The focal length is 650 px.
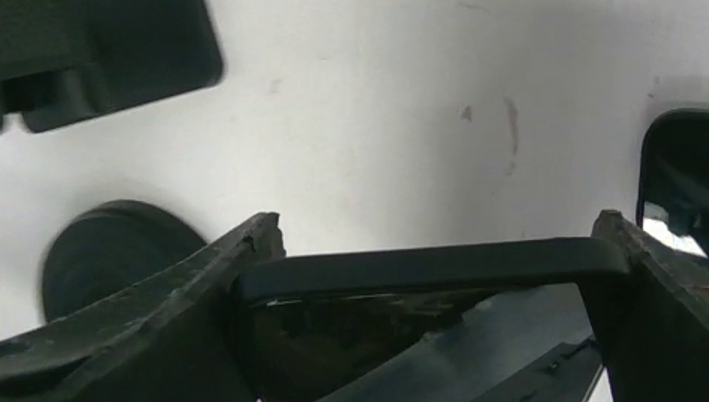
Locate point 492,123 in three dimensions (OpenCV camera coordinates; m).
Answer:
(0.048, -0.026, 0.217)

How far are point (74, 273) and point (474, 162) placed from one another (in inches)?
7.85

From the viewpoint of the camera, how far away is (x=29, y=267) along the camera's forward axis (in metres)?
0.360

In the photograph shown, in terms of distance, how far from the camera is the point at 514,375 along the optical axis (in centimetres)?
12.0

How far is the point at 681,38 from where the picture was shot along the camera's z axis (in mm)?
179

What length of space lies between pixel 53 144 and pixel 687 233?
280mm

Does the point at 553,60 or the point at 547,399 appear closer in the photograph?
the point at 547,399

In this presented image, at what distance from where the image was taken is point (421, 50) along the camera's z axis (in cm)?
22.1

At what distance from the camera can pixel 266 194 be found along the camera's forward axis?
27.3 cm

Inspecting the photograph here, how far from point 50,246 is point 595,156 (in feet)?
0.822

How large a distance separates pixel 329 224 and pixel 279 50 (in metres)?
0.070

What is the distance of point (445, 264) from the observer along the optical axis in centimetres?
10.6

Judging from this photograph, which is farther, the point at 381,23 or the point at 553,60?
the point at 381,23

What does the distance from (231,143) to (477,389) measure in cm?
17.8

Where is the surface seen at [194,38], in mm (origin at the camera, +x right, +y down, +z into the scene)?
(-61, -64, 258)

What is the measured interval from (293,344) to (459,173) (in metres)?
0.130

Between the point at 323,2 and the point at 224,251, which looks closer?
the point at 224,251

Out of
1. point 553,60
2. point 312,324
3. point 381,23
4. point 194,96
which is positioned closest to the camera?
point 312,324

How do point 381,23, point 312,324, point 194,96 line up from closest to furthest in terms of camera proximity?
point 312,324
point 381,23
point 194,96

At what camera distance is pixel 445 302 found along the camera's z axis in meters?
0.107

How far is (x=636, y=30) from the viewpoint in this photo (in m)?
0.185

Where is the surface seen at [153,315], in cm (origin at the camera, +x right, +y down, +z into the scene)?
(-2.6, 1.5, 9.2)

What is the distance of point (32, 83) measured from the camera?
0.721 feet
